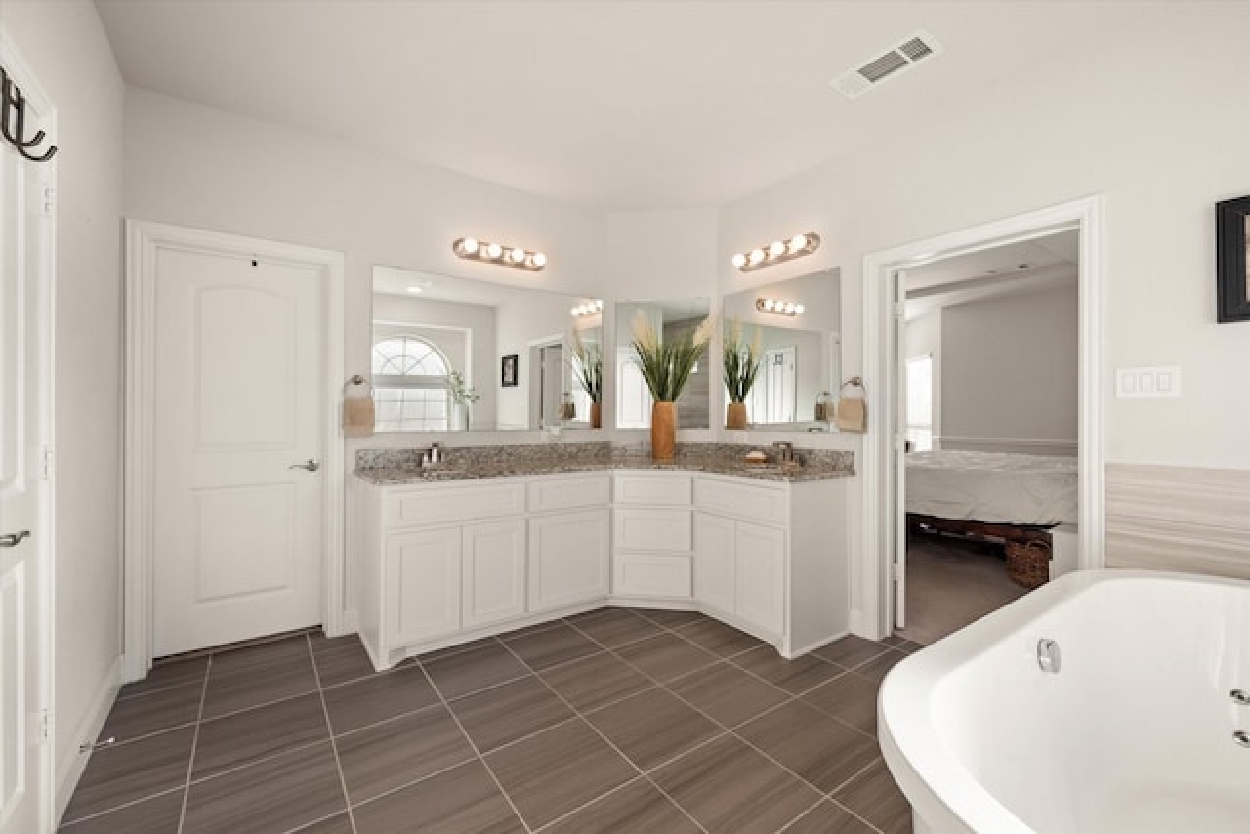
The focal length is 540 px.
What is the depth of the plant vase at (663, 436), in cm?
351.0
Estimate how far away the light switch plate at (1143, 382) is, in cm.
193.2
